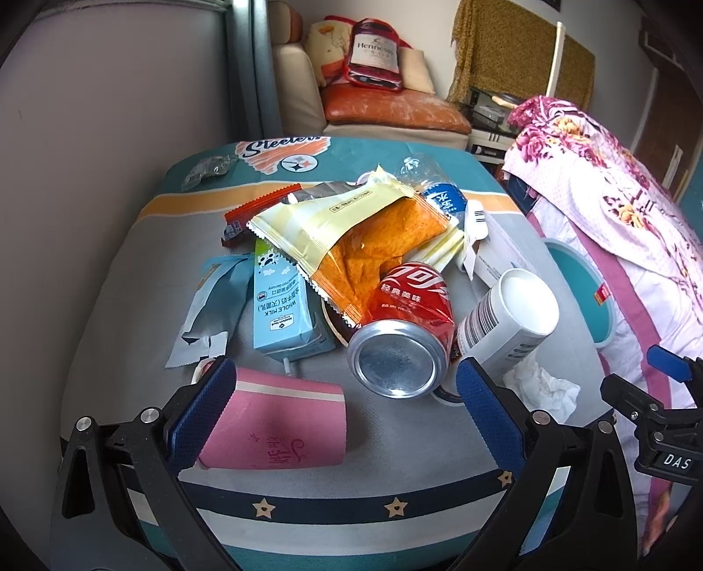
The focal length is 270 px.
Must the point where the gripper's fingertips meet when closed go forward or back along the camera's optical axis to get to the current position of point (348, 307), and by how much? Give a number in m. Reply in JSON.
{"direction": "forward", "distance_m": 0.052}

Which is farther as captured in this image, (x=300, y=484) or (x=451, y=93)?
(x=451, y=93)

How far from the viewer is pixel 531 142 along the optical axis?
58.5cm

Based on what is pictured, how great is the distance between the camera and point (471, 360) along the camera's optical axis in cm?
10.2

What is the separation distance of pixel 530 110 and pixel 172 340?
1.057 m

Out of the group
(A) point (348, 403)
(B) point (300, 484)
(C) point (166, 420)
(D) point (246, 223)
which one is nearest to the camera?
(C) point (166, 420)

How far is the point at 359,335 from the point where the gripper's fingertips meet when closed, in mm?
16

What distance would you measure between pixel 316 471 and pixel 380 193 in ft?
0.713

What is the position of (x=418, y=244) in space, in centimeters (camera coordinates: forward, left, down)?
(21.0, -6.0, -3.3)

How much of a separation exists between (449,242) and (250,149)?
15.16 inches

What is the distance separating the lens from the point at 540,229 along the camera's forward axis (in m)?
0.624

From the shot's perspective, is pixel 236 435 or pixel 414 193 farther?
pixel 414 193

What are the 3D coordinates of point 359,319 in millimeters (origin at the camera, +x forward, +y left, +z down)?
(179, -10, 22)

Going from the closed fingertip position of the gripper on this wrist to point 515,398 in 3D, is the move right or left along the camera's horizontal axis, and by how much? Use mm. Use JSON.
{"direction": "right", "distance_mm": 59}

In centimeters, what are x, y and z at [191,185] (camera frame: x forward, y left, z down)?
(34.3, 23.2, -15.3)

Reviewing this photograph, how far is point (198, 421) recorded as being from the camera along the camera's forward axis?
7.1 cm

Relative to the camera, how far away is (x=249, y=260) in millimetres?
245

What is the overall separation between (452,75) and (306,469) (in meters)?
1.869

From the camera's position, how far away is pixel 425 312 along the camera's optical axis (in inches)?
6.34

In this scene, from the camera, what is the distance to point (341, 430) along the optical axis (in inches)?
5.16

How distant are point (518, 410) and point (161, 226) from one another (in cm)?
40.2

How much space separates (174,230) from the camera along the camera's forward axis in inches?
11.64

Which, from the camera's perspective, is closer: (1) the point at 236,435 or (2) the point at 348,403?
(1) the point at 236,435

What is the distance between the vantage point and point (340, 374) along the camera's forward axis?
0.201 meters

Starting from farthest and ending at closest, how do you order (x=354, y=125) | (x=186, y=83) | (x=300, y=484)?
(x=354, y=125)
(x=186, y=83)
(x=300, y=484)

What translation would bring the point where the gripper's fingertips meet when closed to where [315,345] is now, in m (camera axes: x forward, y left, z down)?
(0.052, 0.019, 0.006)

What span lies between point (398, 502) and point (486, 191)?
43.7cm
